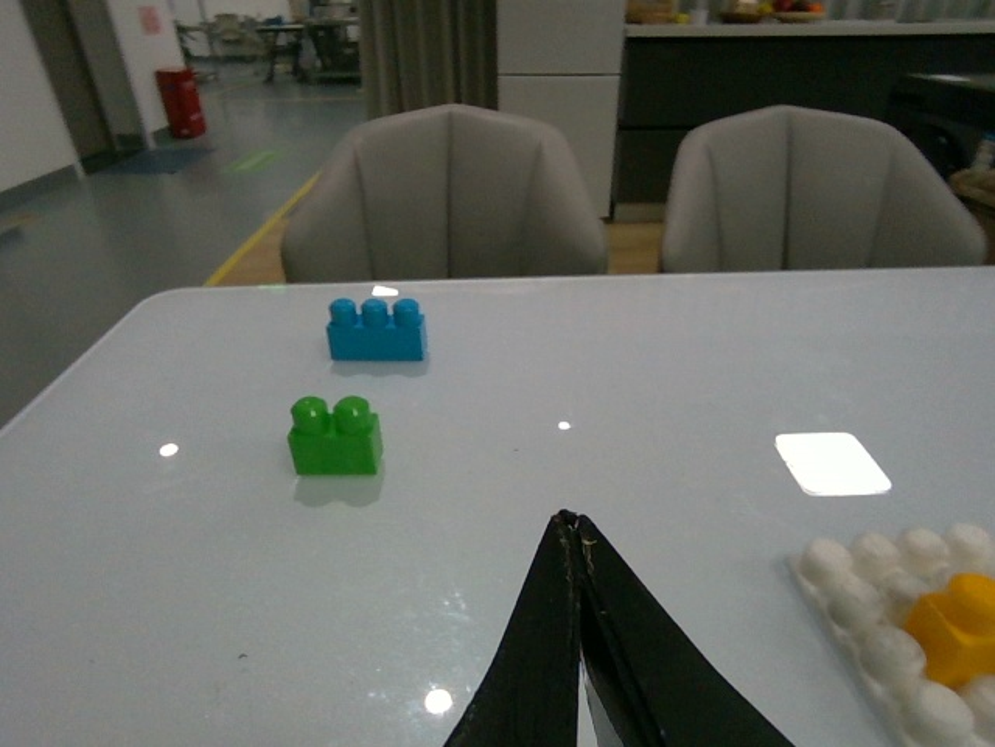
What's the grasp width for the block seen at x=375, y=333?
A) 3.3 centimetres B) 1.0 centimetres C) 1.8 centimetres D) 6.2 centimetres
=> D)
